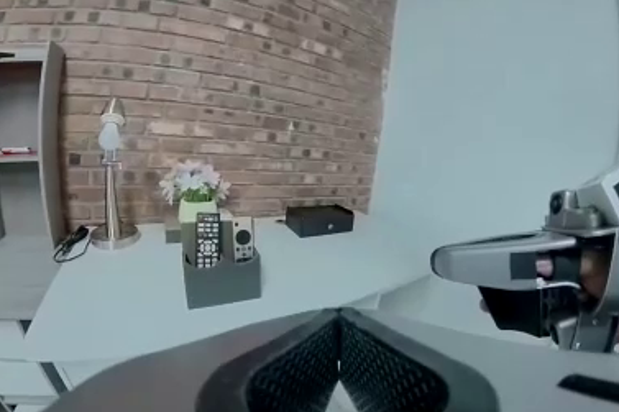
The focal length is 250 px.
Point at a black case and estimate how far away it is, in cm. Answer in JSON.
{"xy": [325, 220], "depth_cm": 93.6}
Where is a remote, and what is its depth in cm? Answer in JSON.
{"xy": [209, 222], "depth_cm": 47.9}
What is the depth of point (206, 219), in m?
0.476
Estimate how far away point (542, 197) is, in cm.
72.4
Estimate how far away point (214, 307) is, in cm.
46.4
